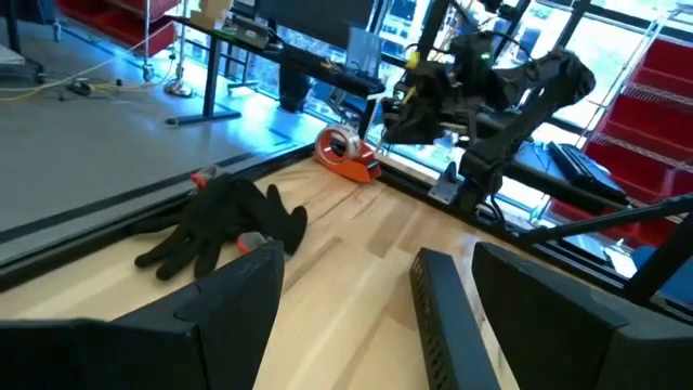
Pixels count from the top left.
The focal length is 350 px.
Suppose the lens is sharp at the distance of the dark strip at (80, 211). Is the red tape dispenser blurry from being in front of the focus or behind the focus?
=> in front of the focus
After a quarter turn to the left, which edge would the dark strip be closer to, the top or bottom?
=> bottom
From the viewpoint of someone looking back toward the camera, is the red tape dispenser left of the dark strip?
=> yes
